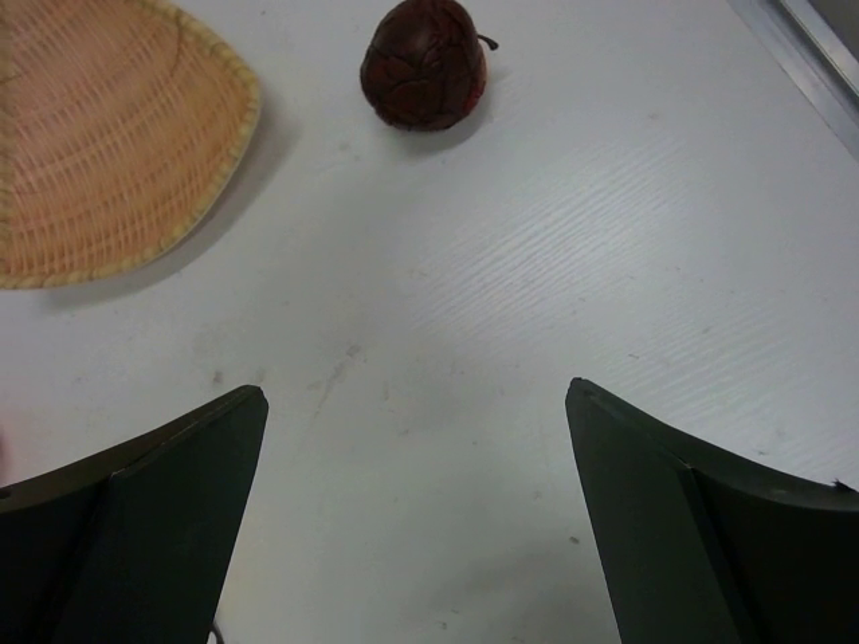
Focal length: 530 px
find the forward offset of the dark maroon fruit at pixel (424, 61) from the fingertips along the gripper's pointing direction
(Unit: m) 0.195m.
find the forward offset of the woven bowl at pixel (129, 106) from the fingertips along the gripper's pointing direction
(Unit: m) 0.280m.
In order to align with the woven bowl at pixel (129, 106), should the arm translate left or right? Left.
